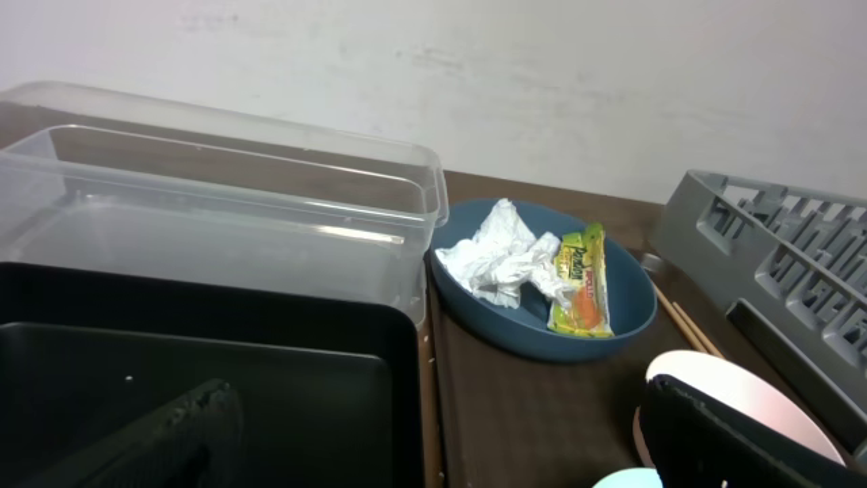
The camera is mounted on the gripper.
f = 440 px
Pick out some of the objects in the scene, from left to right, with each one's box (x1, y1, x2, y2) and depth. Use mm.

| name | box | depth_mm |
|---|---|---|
| clear plastic container | [0, 83, 448, 324] | 261 |
| black plastic tray | [0, 263, 423, 488] | 288 |
| blue bowl | [431, 199, 657, 362] | 320 |
| crumpled white tissue | [435, 199, 574, 309] | 411 |
| yellow snack packet | [547, 224, 614, 338] | 430 |
| pink bowl | [646, 351, 844, 465] | 318 |
| gray dish rack | [652, 171, 867, 464] | 398 |
| wooden chopsticks | [654, 285, 725, 359] | 420 |

